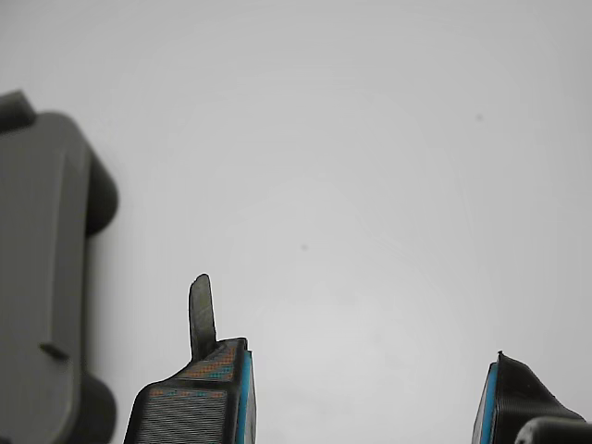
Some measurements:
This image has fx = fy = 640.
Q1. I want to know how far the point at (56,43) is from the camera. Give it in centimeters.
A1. 40.1

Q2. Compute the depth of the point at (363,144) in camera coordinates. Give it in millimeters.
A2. 336

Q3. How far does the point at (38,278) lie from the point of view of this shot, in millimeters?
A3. 259

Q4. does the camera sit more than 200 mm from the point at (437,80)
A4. yes

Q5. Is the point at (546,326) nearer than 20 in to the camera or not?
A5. yes

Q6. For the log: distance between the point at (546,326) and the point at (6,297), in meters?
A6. 0.252

